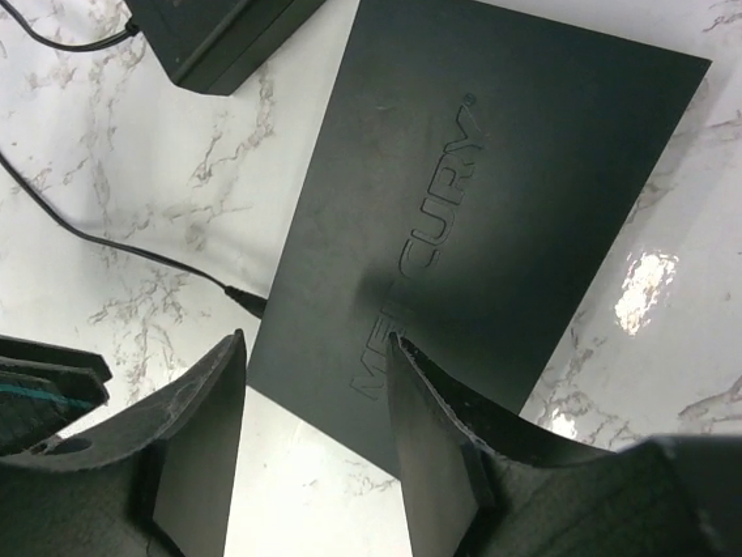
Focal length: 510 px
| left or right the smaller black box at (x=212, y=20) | left |
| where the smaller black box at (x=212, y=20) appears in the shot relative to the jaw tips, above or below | above |
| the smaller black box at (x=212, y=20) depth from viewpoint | 17.6 centimeters |
